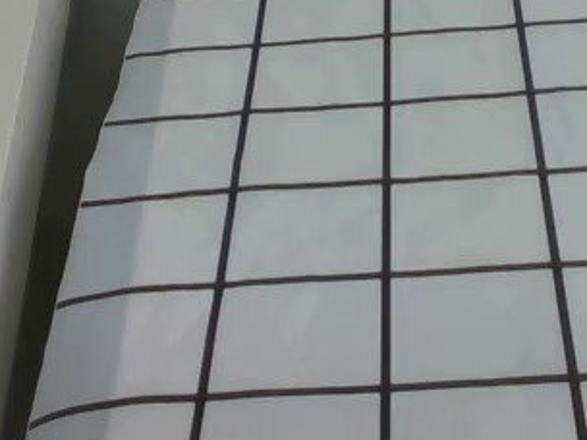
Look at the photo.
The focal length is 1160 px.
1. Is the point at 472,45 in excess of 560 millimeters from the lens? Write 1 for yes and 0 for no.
0
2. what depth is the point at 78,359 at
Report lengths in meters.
0.350 meters.
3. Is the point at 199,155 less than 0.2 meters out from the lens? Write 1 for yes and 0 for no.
0
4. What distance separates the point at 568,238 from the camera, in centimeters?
35.4 centimeters.
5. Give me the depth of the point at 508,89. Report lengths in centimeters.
40.8 centimeters.
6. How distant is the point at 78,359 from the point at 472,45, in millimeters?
185 millimeters.
